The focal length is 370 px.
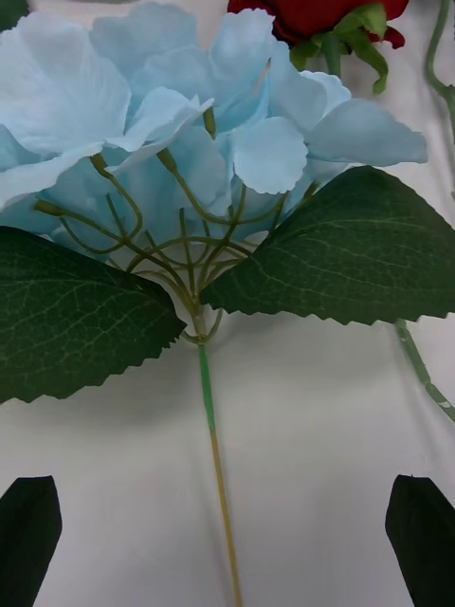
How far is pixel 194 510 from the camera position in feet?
0.58

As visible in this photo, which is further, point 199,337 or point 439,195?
point 439,195

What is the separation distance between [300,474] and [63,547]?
11.5 centimetres

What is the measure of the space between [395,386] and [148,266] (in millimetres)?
147

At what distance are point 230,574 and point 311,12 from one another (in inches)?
10.23

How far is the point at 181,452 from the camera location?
0.579ft

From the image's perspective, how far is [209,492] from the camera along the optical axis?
7.02 inches

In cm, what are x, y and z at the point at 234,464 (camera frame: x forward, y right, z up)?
(18.2, 0.4, -7.9)

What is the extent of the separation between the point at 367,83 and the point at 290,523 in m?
0.24

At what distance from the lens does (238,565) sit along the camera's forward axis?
180mm

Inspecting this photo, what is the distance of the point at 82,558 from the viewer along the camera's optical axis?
16.5cm

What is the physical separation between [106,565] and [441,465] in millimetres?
182

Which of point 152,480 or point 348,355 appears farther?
point 348,355

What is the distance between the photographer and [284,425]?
0.618 ft

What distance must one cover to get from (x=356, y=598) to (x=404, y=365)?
12.5 cm

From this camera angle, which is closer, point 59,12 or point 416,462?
point 59,12

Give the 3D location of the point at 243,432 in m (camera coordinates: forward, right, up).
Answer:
(0.184, 0.009, -0.063)

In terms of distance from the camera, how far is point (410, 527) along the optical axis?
9.2 centimetres

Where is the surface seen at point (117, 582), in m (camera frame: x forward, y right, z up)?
(0.167, -0.049, -0.127)

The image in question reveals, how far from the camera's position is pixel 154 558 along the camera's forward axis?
6.75 inches

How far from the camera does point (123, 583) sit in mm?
168
